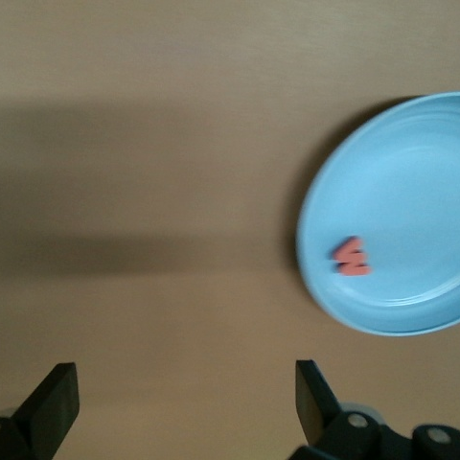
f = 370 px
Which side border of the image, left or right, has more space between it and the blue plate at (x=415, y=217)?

left

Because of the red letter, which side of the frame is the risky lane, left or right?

right

